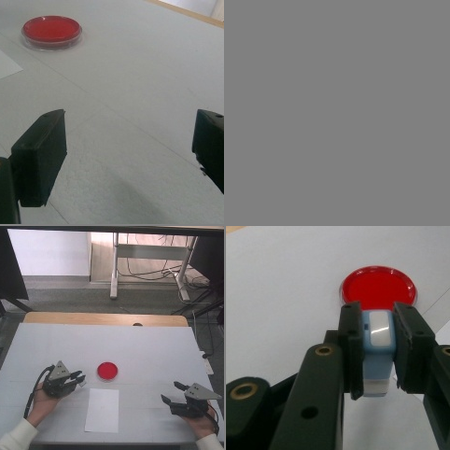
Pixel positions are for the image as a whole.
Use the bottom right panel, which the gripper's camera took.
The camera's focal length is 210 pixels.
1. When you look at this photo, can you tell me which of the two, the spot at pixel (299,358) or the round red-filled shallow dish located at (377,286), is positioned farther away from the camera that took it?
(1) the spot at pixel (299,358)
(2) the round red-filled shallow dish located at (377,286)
(2) the round red-filled shallow dish located at (377,286)
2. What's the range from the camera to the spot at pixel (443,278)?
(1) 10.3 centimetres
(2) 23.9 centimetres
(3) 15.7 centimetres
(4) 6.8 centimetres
(2) 23.9 centimetres
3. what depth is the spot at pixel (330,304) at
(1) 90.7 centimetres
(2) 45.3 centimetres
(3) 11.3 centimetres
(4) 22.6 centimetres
(4) 22.6 centimetres
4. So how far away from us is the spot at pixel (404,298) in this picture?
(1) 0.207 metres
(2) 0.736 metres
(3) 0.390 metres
(1) 0.207 metres
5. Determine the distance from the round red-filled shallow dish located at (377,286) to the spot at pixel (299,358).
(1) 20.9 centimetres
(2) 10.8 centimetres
(2) 10.8 centimetres
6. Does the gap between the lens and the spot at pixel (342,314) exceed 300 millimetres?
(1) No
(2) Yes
(1) No
